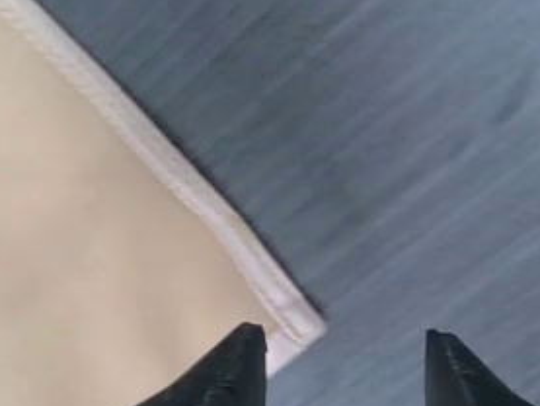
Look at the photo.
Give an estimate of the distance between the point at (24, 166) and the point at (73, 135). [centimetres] About 1.5 centimetres apart.
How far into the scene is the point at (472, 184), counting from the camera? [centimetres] Depth: 17.6 centimetres.
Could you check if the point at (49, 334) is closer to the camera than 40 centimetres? yep
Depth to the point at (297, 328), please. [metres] Approximately 0.194 metres.
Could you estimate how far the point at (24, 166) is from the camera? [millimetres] Looks like 191 millimetres.
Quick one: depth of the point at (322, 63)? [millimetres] The depth is 172 millimetres.
